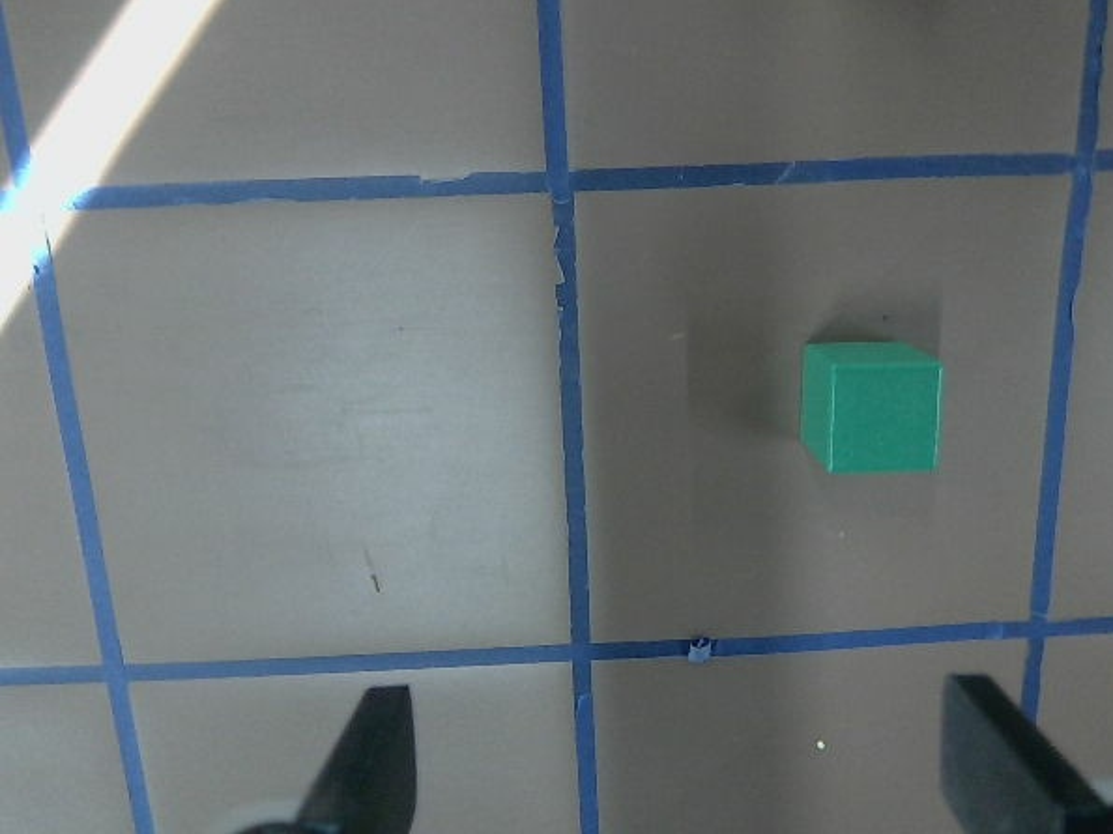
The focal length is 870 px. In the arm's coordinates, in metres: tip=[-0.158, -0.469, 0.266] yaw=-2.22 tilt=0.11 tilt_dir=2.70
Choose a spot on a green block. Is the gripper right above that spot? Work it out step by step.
Green block: at (870, 393)
Spot straight below the gripper: (615, 387)
Offset right in the picture ≈ 0.111 m
Offset up in the picture ≈ 0.005 m
Picture right, in the arm's axes = (cos(yaw), sin(yaw)) = (cos(-2.22), sin(-2.22)) = (-0.605, -0.797)
Picture up, in the arm's axes = (-sin(yaw), cos(yaw)) = (0.797, -0.605)
Move = offset right × picture right + offset up × picture up = 0.111 × (-0.605, -0.797) + 0.005 × (0.797, -0.605) = (-0.063, -0.091) m
Goal = tip + move = (-0.158, -0.469) + (-0.063, -0.091) = (-0.221, -0.560) m
Distance to move = √((-0.063)² + (-0.091)²) = 0.111 m
Lined up (within 0.02 m)? 0.111 ≥ 0.02, so no
